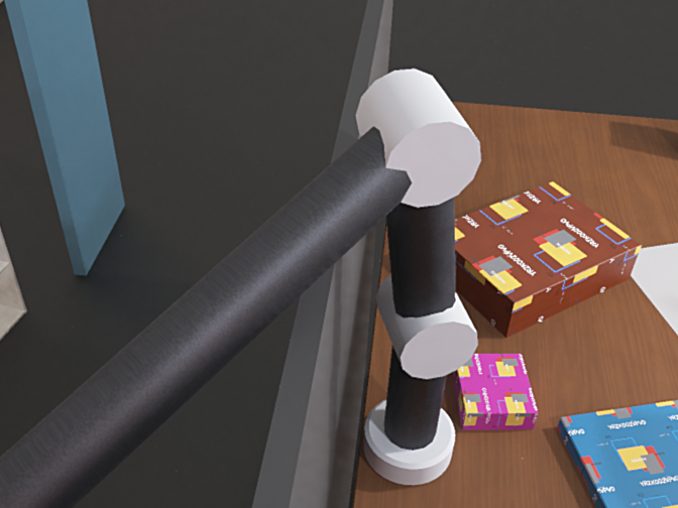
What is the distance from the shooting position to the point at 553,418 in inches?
33.47

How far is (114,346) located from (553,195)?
1232 mm

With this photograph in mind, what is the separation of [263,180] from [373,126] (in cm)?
194.1

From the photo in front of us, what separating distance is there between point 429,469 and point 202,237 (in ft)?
5.171

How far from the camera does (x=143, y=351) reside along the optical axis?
481mm

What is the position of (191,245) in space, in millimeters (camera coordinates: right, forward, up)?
(-419, 2215, 24)

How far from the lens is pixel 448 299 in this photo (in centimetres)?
64.9

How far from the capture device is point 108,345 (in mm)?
1916

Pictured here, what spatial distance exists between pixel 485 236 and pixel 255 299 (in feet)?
1.820

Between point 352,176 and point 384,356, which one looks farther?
point 384,356

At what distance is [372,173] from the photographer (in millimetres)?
524

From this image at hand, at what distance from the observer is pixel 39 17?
1702 millimetres

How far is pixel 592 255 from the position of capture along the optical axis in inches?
38.26

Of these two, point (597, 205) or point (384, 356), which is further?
point (597, 205)

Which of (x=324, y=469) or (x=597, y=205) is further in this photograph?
(x=597, y=205)

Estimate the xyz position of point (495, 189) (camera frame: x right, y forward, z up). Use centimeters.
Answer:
(23.5, 117.4, 9.6)

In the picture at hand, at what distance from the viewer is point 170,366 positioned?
479 mm
